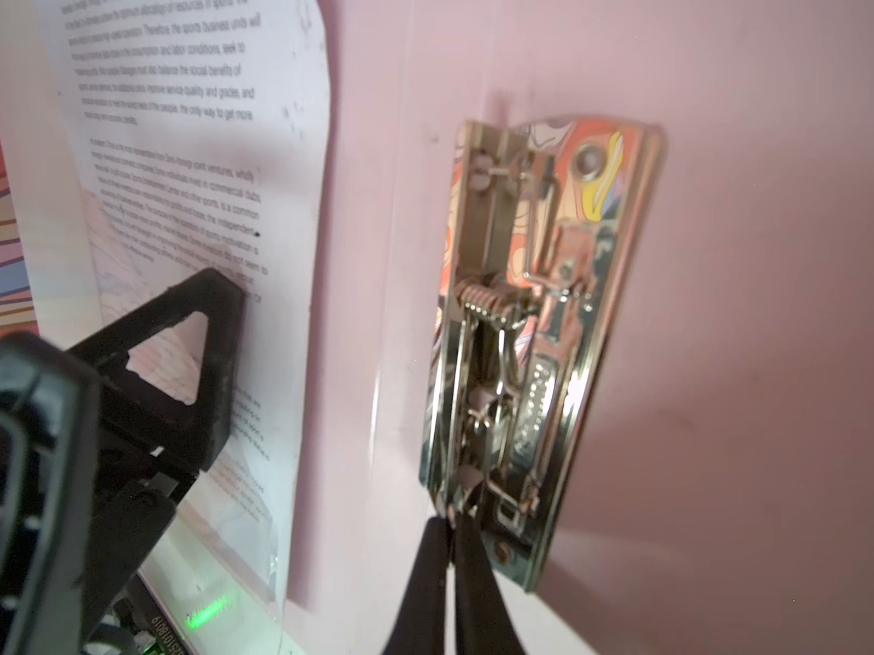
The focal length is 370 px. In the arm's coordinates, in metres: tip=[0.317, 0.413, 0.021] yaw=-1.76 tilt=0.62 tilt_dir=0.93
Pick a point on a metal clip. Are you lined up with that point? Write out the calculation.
Metal clip: pixel (532, 340)
Where the gripper would land if lowered vertically: (455, 523)
Gap right in the image ~ 0.021 m
Gap up in the image ~ 0.052 m
Image right, in the arm's axes = (cos(yaw), sin(yaw)) = (cos(-1.76), sin(-1.76)) = (-0.188, -0.982)
Image up, in the arm's axes = (-sin(yaw), cos(yaw)) = (0.982, -0.188)
Move = gap right * image right + gap up * image up = 0.021 * (-0.188, -0.982) + 0.052 * (0.982, -0.188) = (0.047, -0.030) m
Target = tip + move = (0.317, 0.413) + (0.047, -0.030) = (0.364, 0.383) m
Distance to move = sqrt(0.047**2 + (-0.030)**2) = 0.056 m
Lined up (within 0.02 m)? 0.056 >= 0.02, so no
